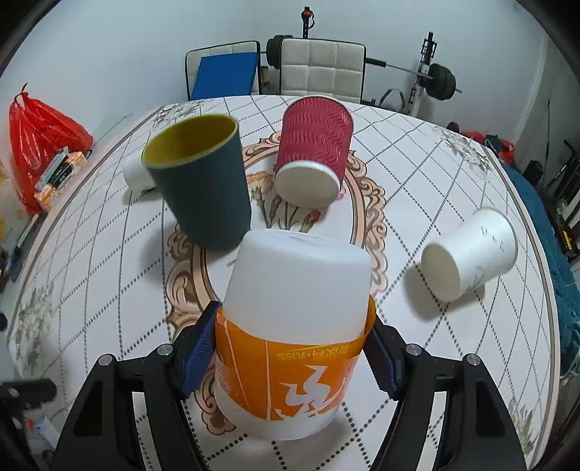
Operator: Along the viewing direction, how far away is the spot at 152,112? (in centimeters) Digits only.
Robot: 46.3
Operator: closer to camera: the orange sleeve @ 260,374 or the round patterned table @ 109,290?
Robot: orange sleeve
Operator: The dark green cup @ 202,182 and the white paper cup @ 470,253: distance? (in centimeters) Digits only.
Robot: 20.2
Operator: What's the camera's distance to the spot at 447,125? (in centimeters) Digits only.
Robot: 157.7
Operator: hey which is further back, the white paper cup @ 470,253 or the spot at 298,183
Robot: spot at 298,183
